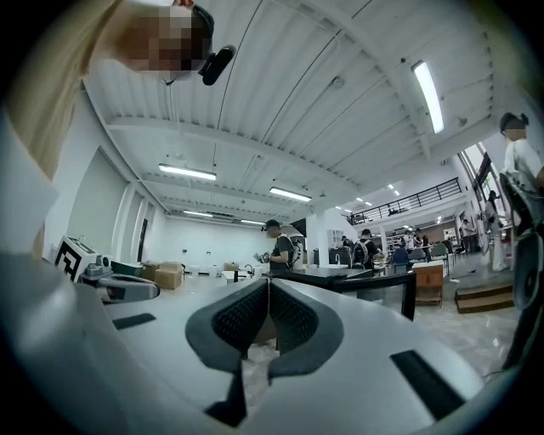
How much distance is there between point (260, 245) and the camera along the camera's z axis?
578.5 cm

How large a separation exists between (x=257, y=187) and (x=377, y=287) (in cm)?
341.3

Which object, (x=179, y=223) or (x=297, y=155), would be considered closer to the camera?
(x=297, y=155)

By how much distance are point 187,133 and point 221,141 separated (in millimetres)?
553

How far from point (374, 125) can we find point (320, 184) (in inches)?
74.92

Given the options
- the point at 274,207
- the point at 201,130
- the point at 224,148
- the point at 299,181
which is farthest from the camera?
the point at 274,207

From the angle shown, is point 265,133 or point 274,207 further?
point 274,207

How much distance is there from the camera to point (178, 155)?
1761 mm

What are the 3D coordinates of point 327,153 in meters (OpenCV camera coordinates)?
(1.038, -1.141, 2.158)

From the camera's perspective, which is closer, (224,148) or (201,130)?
(201,130)

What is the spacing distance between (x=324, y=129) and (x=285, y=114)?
64.9 cm

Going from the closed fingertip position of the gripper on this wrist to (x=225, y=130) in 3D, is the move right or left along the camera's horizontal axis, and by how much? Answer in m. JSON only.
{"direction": "left", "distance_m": 0.722}

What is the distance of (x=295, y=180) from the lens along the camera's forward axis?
3.094 metres

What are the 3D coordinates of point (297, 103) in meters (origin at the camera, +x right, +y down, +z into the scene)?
(0.335, -1.430, 1.333)

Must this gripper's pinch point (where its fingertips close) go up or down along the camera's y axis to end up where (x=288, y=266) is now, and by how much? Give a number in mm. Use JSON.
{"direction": "down", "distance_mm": 609}

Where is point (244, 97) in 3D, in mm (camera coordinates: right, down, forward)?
(-343, -1475, 1269)

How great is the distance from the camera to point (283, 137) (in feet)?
6.228

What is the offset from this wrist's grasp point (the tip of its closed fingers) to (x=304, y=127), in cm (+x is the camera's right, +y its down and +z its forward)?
(50.3, -136.3, 159.4)

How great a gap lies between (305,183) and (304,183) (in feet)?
0.194

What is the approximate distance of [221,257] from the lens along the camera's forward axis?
5.273 m

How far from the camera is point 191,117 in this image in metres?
1.477

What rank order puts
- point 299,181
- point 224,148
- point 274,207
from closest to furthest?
1. point 224,148
2. point 299,181
3. point 274,207

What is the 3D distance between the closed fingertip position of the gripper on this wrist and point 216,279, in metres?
6.014

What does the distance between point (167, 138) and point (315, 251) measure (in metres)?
4.944

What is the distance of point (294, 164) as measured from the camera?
223.4cm

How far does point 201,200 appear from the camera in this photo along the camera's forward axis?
175.93 inches

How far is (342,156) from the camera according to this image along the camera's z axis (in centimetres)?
218.8
